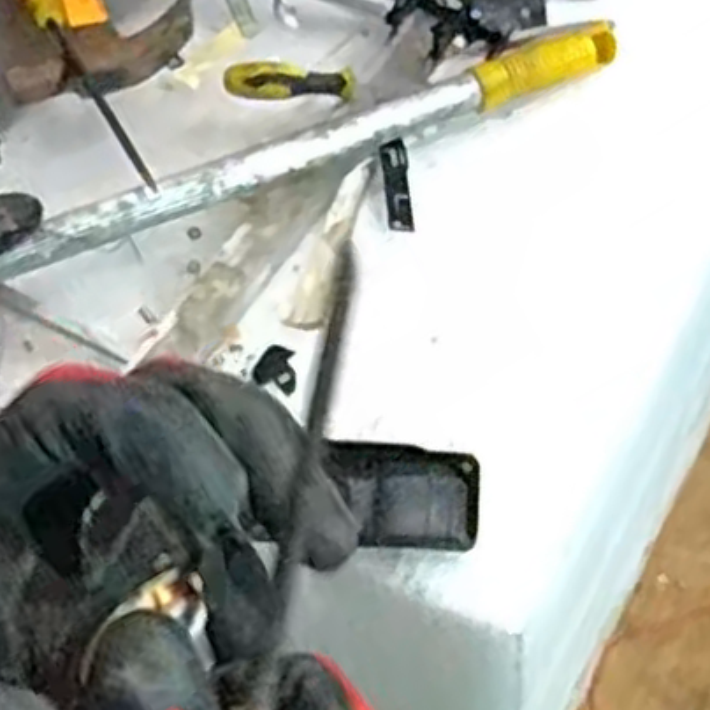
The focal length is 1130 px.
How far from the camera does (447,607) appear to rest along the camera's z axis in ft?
1.750

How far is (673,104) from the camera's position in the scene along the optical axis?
770 mm

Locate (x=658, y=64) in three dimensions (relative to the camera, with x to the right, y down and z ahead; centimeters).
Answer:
(20.6, -19.7, 79.1)

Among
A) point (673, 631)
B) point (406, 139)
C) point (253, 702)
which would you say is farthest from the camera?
point (673, 631)

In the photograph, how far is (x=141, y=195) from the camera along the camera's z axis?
663 mm

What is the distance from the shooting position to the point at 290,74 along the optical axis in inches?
29.38

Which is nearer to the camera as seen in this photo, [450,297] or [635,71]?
[450,297]

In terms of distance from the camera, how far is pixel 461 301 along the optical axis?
67.2 cm

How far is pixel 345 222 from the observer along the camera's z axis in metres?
0.715

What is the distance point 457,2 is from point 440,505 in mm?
404

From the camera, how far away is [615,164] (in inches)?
29.32

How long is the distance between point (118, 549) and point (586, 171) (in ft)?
1.807

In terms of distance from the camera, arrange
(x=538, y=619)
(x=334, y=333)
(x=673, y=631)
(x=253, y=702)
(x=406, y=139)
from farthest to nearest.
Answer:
(x=673, y=631)
(x=406, y=139)
(x=334, y=333)
(x=538, y=619)
(x=253, y=702)

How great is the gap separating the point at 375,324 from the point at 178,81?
232mm

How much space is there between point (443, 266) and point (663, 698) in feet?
1.208

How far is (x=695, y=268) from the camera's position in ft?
2.269

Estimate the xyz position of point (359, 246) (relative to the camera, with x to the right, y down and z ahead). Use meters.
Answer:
(0.003, -0.066, 0.700)

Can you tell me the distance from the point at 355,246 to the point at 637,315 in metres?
0.172

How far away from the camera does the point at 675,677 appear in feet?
2.700

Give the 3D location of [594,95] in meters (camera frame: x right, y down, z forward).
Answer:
(0.162, -0.174, 0.782)

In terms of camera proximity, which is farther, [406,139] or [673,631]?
[673,631]

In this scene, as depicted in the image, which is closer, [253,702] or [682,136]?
[253,702]

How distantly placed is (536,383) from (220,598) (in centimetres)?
36.6
